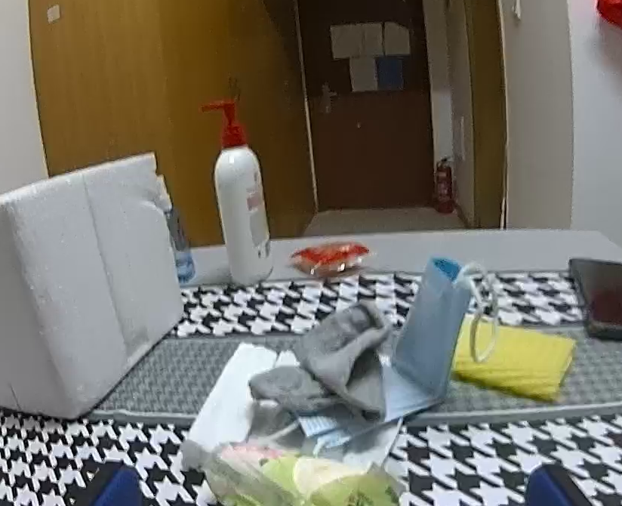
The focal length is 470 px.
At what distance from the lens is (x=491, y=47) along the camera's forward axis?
2478 millimetres

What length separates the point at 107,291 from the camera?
327 mm

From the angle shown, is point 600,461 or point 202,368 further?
point 202,368

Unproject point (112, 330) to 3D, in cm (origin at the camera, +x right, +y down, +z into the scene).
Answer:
(-15.4, 5.5, 33.0)

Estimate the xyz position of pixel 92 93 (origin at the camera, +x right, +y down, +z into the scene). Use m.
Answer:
(-0.799, -0.618, 1.510)

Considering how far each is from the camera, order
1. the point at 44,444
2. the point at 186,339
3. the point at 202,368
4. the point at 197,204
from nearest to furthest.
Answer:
the point at 44,444, the point at 202,368, the point at 186,339, the point at 197,204

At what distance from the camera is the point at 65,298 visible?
0.282 meters

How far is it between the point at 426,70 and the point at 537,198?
7.994 feet

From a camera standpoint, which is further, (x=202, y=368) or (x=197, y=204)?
(x=197, y=204)

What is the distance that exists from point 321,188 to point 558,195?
9.347 ft

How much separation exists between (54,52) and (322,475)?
1861 millimetres

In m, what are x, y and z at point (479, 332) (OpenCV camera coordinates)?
(0.124, 0.056, 0.321)

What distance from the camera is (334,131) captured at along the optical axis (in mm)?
3938

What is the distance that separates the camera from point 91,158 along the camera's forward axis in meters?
1.593

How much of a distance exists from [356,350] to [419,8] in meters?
3.977

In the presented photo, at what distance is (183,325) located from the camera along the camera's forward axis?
426mm

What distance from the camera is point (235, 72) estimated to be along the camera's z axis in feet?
7.040

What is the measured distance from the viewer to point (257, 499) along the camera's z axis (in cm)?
18.3

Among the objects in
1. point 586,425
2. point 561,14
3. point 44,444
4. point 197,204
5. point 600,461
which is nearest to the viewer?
point 600,461

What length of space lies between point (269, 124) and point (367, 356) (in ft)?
8.808

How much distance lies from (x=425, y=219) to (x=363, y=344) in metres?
3.529

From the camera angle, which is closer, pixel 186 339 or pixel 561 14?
pixel 186 339

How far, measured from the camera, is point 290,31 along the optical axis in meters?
3.417
